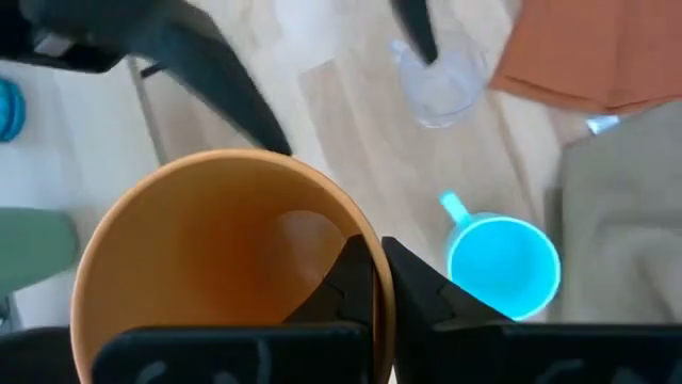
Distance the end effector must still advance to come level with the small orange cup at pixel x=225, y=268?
Around 2.4 cm forward.

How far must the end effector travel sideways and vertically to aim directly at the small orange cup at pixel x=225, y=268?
5.8 cm to the left and 1.9 cm down, then it's aligned.

